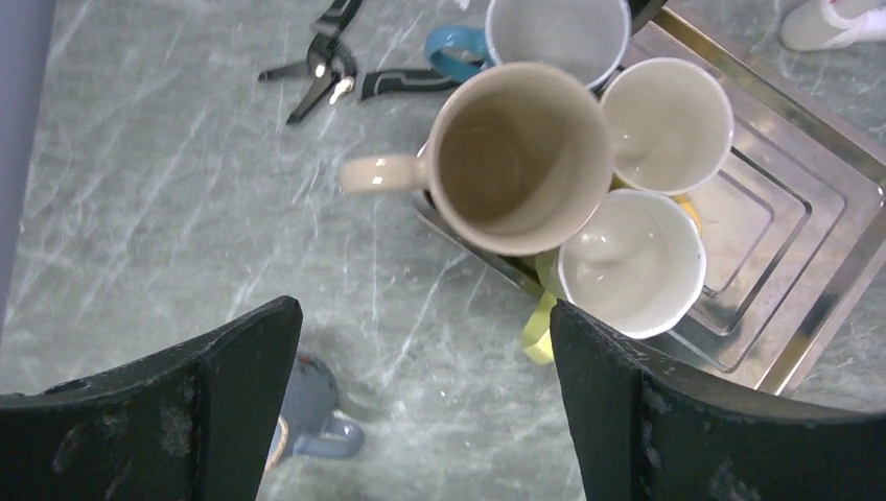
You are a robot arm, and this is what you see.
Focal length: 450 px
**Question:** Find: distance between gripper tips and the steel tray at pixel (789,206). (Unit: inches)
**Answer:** 14.3 in.

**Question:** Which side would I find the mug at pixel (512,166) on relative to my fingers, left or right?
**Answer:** Right.

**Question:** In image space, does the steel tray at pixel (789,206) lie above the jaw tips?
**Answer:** Yes.

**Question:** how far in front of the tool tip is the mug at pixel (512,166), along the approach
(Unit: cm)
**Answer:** 18.7 cm.

